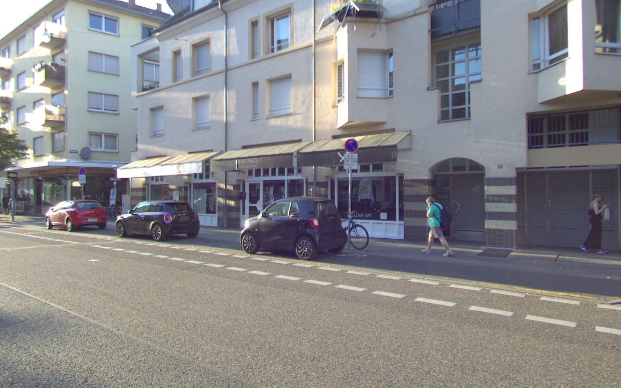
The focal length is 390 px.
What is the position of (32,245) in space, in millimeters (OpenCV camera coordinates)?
(-8803, 1606, 12028)

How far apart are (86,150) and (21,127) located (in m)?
10.6

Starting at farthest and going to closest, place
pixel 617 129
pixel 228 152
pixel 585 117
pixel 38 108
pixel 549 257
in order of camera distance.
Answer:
pixel 38 108
pixel 228 152
pixel 585 117
pixel 617 129
pixel 549 257

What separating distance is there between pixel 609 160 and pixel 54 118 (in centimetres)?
3253

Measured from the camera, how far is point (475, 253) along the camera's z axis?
1101 centimetres

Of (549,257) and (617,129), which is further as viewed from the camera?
(617,129)

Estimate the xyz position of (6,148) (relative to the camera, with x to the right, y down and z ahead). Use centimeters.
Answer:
(-2092, -303, 2598)

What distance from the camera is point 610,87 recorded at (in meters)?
9.81

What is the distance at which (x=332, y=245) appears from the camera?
33.7ft

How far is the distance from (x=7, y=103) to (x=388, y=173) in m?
38.7

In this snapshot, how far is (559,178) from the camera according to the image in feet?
39.7

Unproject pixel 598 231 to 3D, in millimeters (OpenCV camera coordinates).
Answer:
(7535, 935, 10707)

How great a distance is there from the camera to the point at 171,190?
20.9 m

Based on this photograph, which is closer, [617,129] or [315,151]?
[617,129]

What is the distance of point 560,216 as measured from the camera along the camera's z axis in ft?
39.7

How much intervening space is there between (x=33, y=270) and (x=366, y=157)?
8.73 metres

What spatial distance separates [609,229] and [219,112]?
606 inches

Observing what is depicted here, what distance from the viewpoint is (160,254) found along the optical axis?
1054 centimetres

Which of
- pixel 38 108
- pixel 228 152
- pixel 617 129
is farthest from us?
pixel 38 108

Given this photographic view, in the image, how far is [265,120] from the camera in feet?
55.6

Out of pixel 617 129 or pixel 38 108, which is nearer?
pixel 617 129

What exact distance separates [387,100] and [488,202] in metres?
4.68

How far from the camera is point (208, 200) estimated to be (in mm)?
19977
